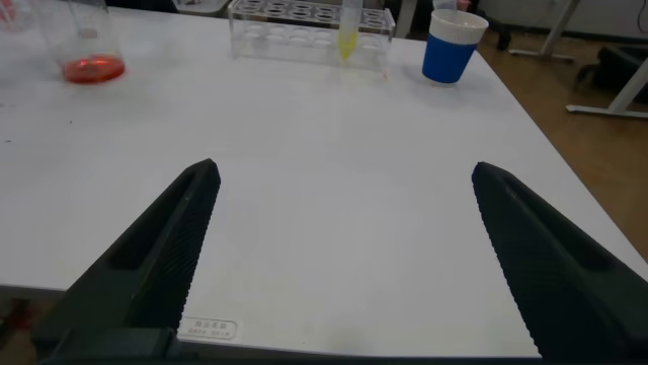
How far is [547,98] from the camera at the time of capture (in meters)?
2.150

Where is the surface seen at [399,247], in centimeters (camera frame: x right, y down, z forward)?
(6.5, 5.1, 27.3)

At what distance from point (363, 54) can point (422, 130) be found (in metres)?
0.180

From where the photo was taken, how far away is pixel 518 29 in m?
3.145

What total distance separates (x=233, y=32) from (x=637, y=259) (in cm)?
54.5

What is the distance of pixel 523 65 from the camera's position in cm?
252.7

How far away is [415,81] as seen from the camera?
50.2 cm

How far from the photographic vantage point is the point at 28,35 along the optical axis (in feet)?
1.629

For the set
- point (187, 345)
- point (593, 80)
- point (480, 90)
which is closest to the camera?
point (187, 345)

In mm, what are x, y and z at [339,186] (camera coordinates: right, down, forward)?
(18, 0, 320)

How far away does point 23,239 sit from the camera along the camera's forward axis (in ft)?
0.807

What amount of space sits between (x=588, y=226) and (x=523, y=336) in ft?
0.521

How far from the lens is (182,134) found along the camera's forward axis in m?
0.358

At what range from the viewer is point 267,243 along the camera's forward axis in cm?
26.4

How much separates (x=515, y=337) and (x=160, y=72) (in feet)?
1.641

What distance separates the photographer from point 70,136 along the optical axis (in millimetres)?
338

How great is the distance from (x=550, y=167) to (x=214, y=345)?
1.283ft

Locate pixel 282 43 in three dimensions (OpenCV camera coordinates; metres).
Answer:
(-0.060, -0.221, 0.507)

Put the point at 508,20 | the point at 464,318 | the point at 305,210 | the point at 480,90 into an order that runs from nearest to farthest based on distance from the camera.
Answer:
1. the point at 464,318
2. the point at 305,210
3. the point at 480,90
4. the point at 508,20

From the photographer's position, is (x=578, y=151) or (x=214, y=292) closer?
(x=214, y=292)

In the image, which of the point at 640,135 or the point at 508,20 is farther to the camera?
the point at 508,20

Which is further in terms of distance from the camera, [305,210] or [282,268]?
[305,210]

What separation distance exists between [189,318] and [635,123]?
9.051 ft
